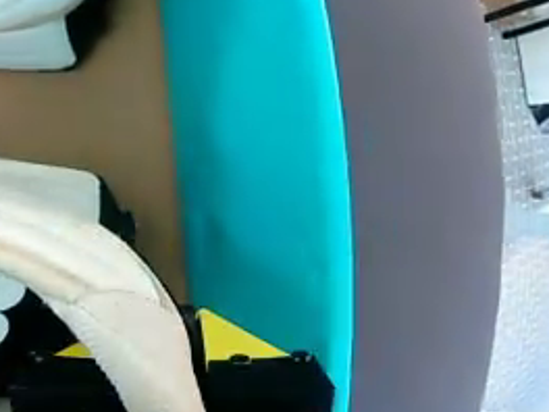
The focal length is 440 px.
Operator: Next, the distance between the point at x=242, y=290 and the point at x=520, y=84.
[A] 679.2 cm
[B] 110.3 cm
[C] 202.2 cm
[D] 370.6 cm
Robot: [C]
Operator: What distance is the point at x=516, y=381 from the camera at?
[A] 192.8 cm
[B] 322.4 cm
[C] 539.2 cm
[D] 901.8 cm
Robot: [A]
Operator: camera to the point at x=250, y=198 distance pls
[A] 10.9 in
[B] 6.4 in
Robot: [B]
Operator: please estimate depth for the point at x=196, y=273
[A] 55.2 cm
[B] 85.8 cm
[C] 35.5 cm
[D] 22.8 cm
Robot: [D]
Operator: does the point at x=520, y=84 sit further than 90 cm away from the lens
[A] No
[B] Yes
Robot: [B]
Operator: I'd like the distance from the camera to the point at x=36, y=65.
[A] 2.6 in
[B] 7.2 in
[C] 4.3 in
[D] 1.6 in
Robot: [B]
